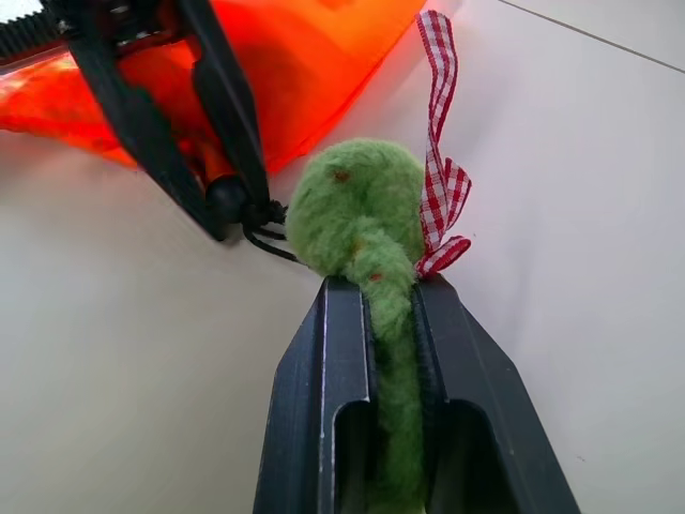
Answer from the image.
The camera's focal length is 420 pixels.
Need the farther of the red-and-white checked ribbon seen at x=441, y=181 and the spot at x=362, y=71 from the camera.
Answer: the spot at x=362, y=71
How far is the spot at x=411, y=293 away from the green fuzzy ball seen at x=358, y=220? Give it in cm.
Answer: approximately 2 cm
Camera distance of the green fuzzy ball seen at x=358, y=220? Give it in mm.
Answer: approximately 84 mm
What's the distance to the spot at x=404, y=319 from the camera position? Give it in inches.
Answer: approximately 3 in
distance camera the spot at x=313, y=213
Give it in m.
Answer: approximately 0.09 m
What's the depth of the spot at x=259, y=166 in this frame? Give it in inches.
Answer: approximately 5 in
